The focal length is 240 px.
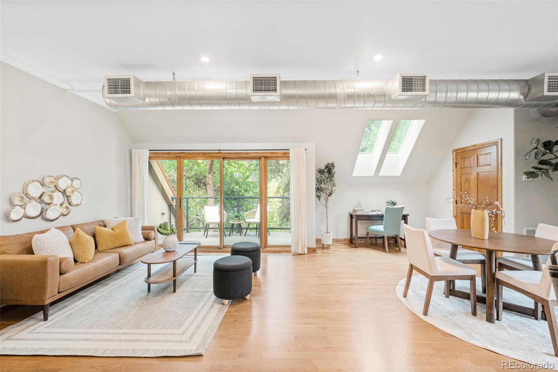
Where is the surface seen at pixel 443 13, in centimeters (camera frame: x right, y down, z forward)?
(147, -154, 213)

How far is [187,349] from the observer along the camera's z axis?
2104 millimetres

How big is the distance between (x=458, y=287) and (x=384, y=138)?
3109mm

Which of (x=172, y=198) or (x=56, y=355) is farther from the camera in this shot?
(x=172, y=198)

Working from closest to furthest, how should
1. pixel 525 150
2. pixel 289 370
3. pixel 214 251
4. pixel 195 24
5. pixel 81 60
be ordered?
1. pixel 289 370
2. pixel 195 24
3. pixel 81 60
4. pixel 525 150
5. pixel 214 251

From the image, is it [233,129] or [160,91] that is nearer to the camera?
[160,91]

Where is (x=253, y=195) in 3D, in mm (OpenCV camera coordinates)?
(-571, 224, 5375)

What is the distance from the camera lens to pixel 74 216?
3.88 meters

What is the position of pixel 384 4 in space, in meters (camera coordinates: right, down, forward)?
(0.89, -1.54, 2.02)

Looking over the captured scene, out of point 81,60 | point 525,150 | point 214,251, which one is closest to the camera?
point 81,60

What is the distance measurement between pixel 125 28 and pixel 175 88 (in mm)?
836

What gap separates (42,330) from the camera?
7.80 feet

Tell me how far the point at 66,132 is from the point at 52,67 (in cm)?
102

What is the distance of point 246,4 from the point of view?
6.64 feet

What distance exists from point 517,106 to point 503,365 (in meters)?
3.16

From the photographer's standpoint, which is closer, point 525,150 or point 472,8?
point 472,8

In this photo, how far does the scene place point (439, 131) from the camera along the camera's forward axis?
501 centimetres

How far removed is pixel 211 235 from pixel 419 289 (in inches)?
159

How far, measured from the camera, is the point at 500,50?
9.00 feet

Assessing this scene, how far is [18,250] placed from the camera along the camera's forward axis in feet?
9.34

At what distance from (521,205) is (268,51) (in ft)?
14.8

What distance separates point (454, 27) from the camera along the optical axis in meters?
2.32

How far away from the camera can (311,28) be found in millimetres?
2336
